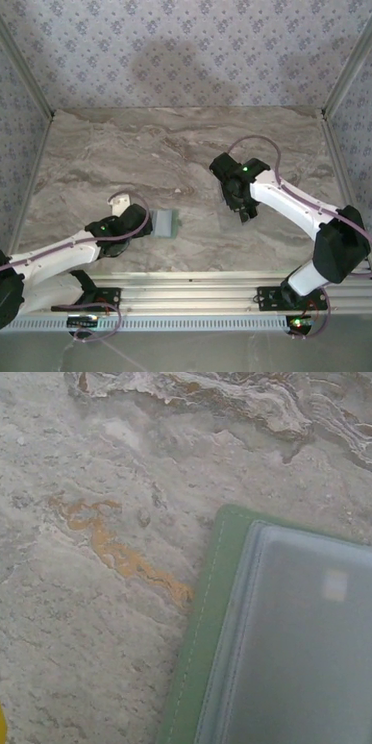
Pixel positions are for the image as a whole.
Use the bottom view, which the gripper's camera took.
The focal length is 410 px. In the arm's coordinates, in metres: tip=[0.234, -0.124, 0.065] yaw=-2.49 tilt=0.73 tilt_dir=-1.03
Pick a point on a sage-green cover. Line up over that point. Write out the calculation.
Sage-green cover: at (194, 666)
Where the gripper would land: (193, 708)
Error right in the picture ≈ 0.000 m
Error up in the picture ≈ 0.014 m
Picture right, in the arm's axes = (cos(yaw), sin(yaw)) = (cos(-2.49), sin(-2.49)) = (-0.795, -0.606)
Picture up, in the arm's axes = (-sin(yaw), cos(yaw)) = (0.606, -0.795)
Move = error right × picture right + error up × picture up = 0.000 × (-0.795, -0.606) + 0.014 × (0.606, -0.795) = (0.008, -0.011) m
Goal = tip + move = (0.234, -0.124) + (0.008, -0.011) = (0.242, -0.135) m
Length of the move = √(0.008² + (-0.011)²) = 0.014 m
Lined up before the move (within 0.02 m)? 0.014 < 0.02, so yes
